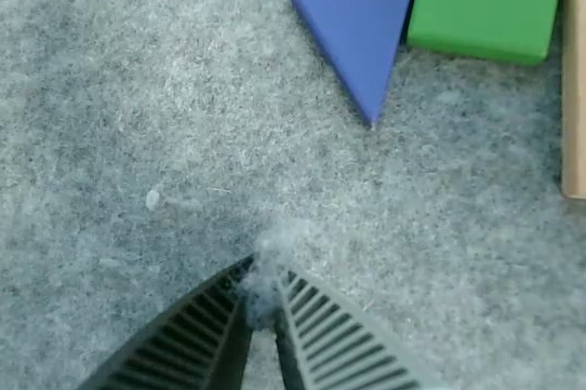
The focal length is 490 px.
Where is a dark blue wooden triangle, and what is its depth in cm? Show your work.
Location: (365, 9)
Opposite edges: (293, 3), (404, 30)
Apparent size = √((404 - 293)² + (30 - 3)²) = 114 px
True size ≈ 3.2 cm
Depth = focal length · true size / apparent size = 490 · 3.2 / 114 = 13.8 cm
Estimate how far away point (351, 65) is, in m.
0.133
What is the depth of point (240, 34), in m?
0.148
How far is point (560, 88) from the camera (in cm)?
13.0
